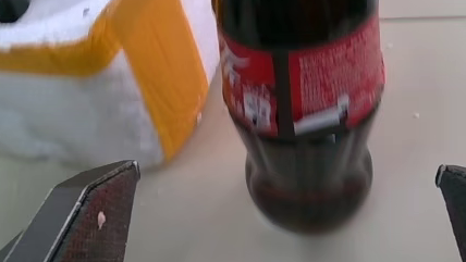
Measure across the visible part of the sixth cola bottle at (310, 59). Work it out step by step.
Physical span ≈ 4.8 cm
Endpoints: (221, 65), (381, 55)
Apparent span = √((381 - 221)² + (65 - 55)²) = 160 px
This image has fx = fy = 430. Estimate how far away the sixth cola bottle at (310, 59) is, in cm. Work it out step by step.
Distance = focal length · physical span / apparent span = 430 · 4.8 / 160 = 12.9 cm
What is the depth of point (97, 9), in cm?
15.8
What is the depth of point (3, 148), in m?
0.257
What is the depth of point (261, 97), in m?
0.127
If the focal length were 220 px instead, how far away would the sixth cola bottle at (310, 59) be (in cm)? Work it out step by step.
Distance = focal length · physical span / apparent span = 220 · 4.8 / 160 = 6.6 cm
